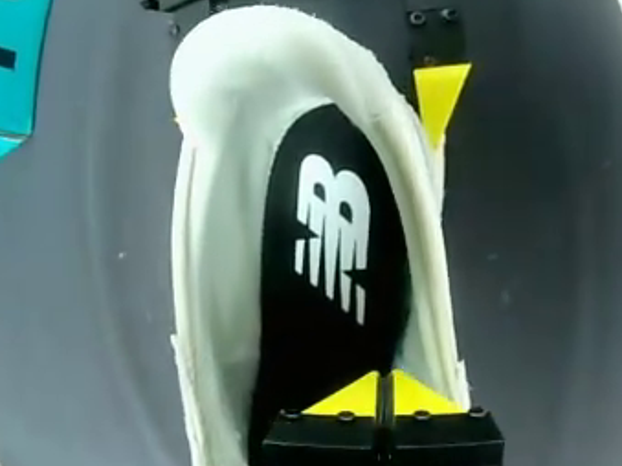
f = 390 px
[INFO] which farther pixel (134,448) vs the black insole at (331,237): pixel (134,448)
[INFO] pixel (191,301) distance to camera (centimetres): 12.0
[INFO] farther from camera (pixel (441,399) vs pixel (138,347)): pixel (138,347)
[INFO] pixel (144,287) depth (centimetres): 21.3
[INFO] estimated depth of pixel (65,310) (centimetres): 23.6
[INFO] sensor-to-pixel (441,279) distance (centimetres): 9.4
